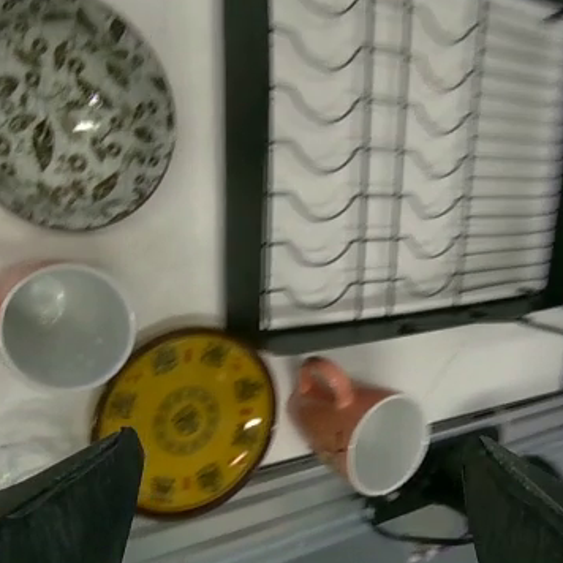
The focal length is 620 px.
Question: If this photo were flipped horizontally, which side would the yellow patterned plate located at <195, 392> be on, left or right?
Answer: Right.

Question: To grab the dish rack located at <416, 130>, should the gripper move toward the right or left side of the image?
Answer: Right.

